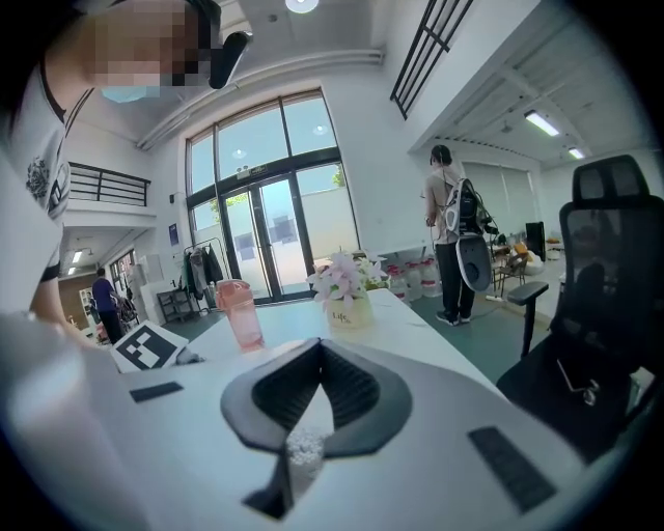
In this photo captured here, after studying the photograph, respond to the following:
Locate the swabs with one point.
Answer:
[306,448]

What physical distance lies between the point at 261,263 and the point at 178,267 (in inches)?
76.09

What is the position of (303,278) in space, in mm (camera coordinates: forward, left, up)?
(2952, 396, -255)

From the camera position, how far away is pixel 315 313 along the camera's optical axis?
0.517m

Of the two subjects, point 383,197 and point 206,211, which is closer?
point 383,197

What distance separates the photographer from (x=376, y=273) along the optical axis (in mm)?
386

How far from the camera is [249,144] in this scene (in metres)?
2.552

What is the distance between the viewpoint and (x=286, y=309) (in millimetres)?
595

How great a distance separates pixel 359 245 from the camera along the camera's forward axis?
2714 mm

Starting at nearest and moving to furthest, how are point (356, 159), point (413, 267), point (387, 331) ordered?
point (387, 331) → point (413, 267) → point (356, 159)

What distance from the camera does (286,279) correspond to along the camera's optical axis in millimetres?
2970

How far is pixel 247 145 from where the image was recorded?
100.58 inches

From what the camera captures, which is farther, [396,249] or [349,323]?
[396,249]

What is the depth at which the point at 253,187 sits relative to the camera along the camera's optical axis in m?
2.720

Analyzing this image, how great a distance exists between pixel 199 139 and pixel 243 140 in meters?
1.374

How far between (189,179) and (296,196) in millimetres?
2673

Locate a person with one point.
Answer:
(451, 238)

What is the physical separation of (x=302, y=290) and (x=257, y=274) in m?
0.943

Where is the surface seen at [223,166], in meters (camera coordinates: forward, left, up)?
(2.636, 2.106, 2.069)
